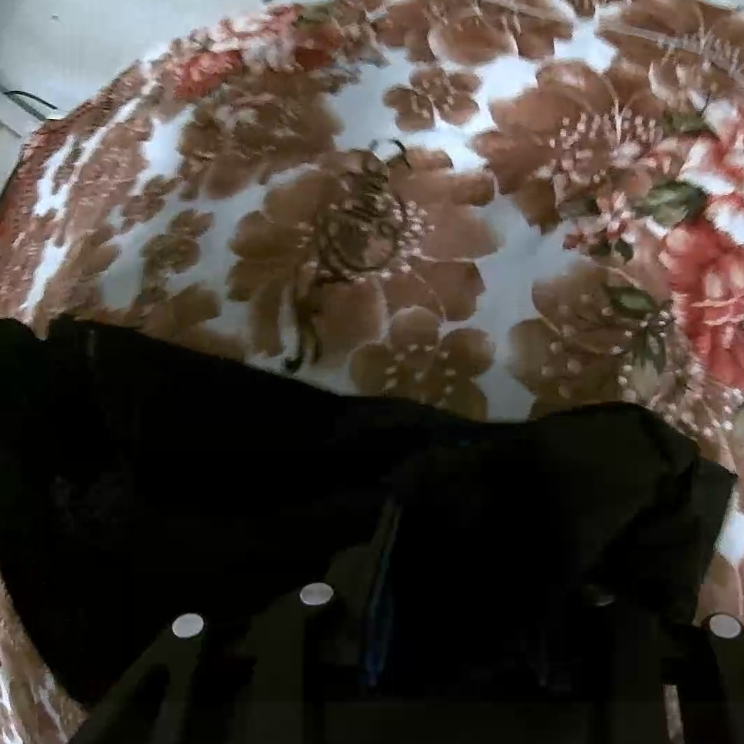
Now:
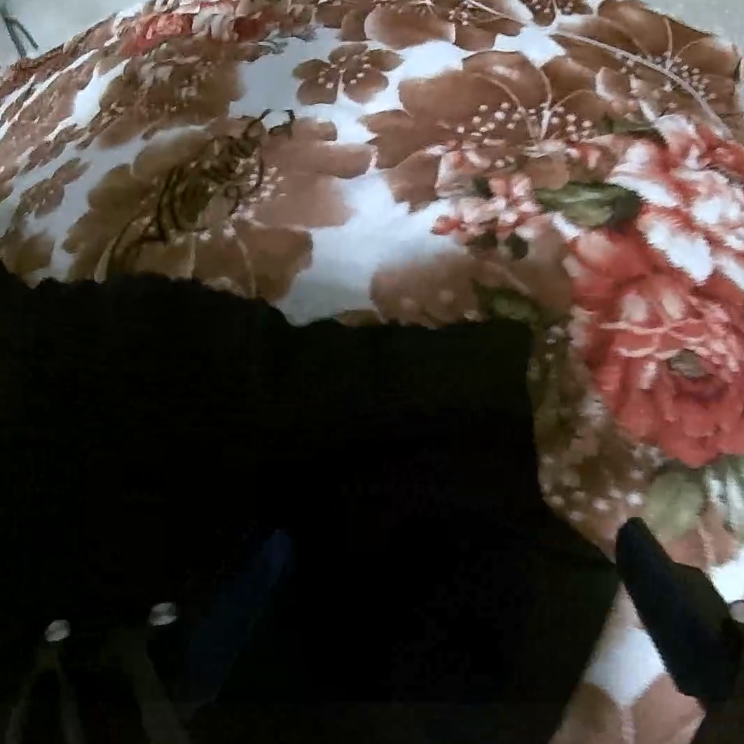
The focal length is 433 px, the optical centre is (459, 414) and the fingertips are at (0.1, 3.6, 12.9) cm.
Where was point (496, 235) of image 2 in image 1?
[608, 242]
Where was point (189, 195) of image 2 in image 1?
[345, 236]
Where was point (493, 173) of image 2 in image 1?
[596, 191]
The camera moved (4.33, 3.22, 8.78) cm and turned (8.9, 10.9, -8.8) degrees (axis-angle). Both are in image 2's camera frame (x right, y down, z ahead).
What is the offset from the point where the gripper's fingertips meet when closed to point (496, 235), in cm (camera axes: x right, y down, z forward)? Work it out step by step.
Match in image 1: (608, 242)
Lens distortion: large, but it has little effect on this depth
Without the rotation = (608, 242) rotated by (-8.9, -10.9, 8.8) degrees = (534, 338)
Parallax in y = 338 - 235 = 103 px
Pixels from centre = 338 - 414 = -76 px
Depth = (focal length · move down - pixels from centre · move ahead) / parallax = (433 · 3.22 - (-76) · 8.78) / 103 = (1394.26 - (-667.28)) / 103 = 2061.54 / 103 = 20.0 cm
Right of the camera ≈ 1.8 cm
Down from the camera ≈ -8.8 cm
Offset = (right, down, depth) - fingertips = (1.8, -8.8, 20.0) - (0.1, 3.6, 12.9) = (1.7, -12.4, 7.1) cm
Is that point where the fingertips would close? no
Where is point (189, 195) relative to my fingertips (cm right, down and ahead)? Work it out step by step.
Match in image 1: (345, 236)
Lens distortion: too large to triangulate
Estimated depth ≈ 19.9 cm
Right of the camera ≈ -16.4 cm
Down from the camera ≈ -13.2 cm
Offset = (right, down, depth) - fingertips = (-16.4, -13.2, 19.9) - (0.1, 3.6, 12.9) = (-16.5, -16.8, 7.0) cm
Is that point where the fingertips would close? no
